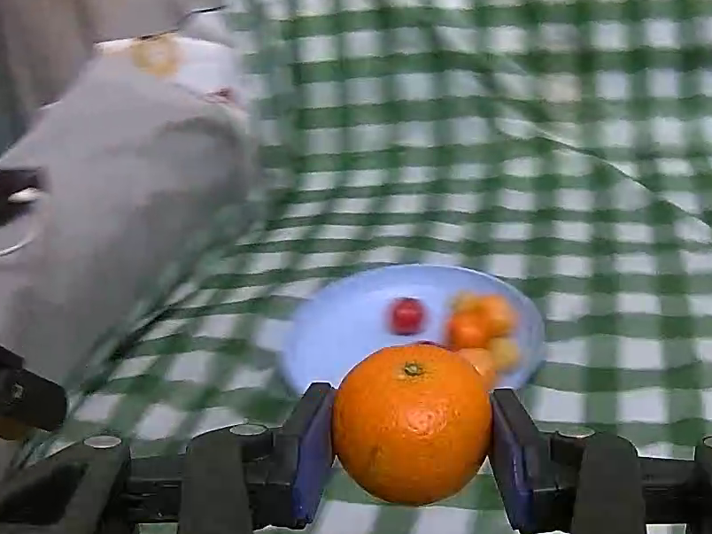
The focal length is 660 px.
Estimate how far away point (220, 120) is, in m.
0.709
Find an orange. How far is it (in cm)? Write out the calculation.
Location: (411, 421)
Opposite edges: (411, 345), (411, 505)
Size in pixels = 505 - 345 = 160 px
True size ≈ 3.1 cm
Distance = focal length · true size / size in pixels = 660 · 3.1 / 160 = 12.8 cm
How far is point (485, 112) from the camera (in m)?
0.769
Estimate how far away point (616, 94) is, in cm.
73.4
